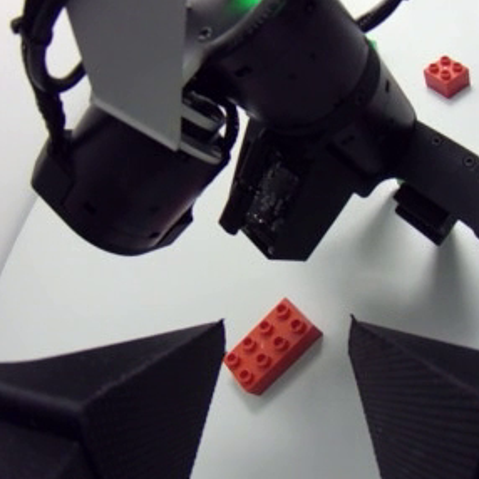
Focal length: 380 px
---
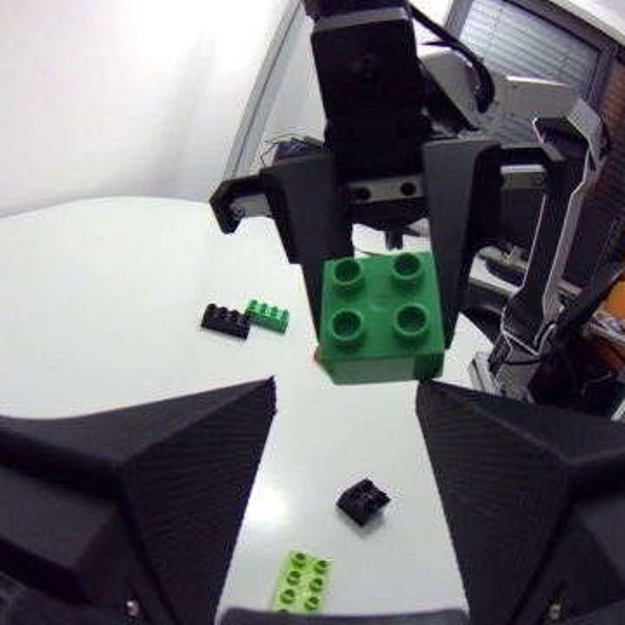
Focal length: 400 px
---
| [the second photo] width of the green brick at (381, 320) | 1.2 inches |
